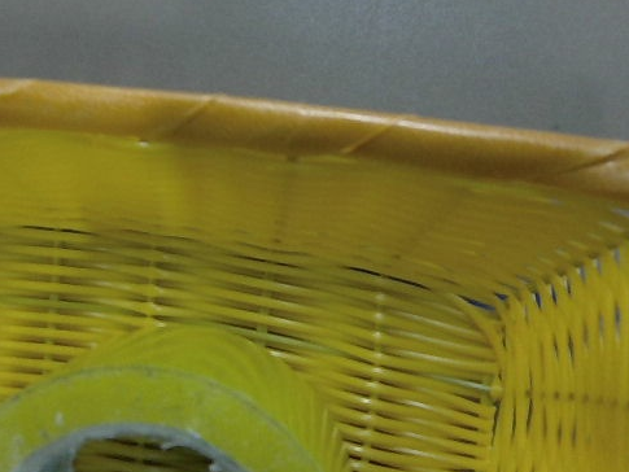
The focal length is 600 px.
- point <29, 344> depth (from camera): 8 inches
- the yellow tray at pixel <262, 125> depth estimate: 5 inches
- Euclidean distance point <320, 379> to the tape at pixel <131, 410>: 3 inches
- the tape at pixel <131, 410> or point <280, 39> farther away: point <280, 39>
- depth of point <47, 109>: 5 inches
- point <405, 388> z distance from camera: 8 inches
- range to point <594, 9>: 8 inches
